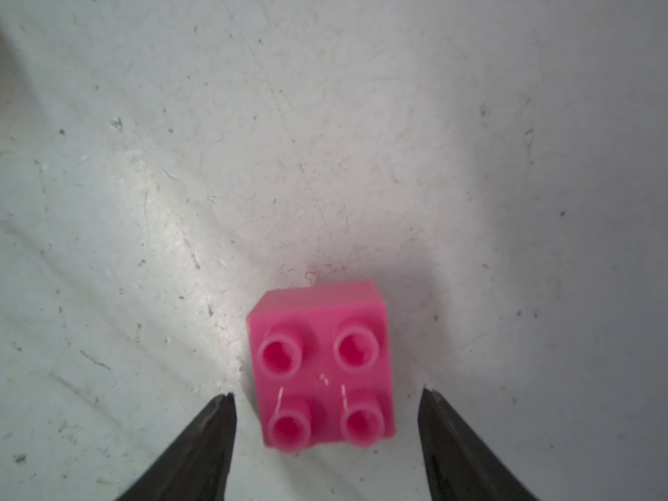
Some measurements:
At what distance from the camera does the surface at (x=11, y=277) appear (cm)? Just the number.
9.8
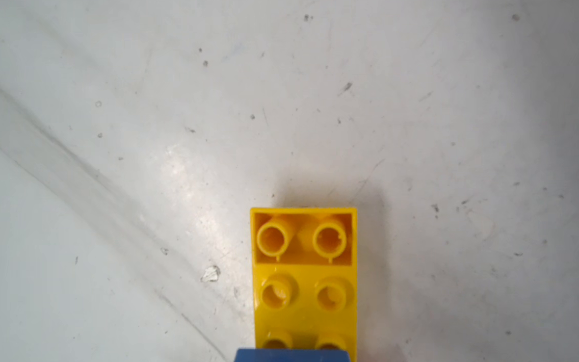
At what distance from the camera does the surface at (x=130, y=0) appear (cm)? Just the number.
12.0
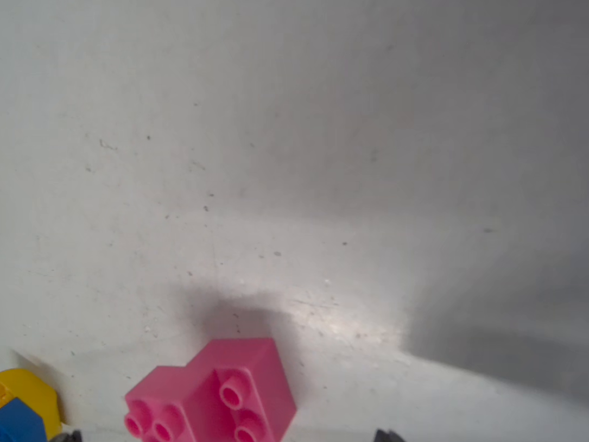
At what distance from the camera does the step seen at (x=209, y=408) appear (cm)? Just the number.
12.2
